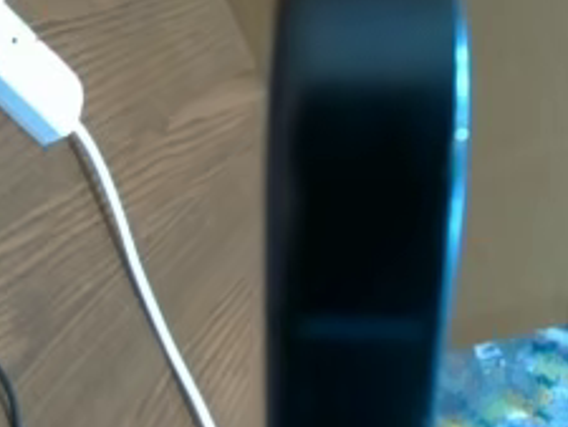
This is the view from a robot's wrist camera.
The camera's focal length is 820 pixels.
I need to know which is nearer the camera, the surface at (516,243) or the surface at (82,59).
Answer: the surface at (82,59)
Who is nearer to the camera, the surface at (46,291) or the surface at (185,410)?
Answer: the surface at (46,291)
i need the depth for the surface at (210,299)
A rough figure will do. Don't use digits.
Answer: seventy-five centimetres
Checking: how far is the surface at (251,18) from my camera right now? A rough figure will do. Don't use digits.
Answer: ninety-nine centimetres
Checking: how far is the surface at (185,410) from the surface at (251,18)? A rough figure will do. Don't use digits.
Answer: fifty-one centimetres
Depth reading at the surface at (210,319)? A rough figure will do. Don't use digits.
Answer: seventy-four centimetres
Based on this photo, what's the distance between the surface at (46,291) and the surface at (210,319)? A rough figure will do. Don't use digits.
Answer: twenty centimetres
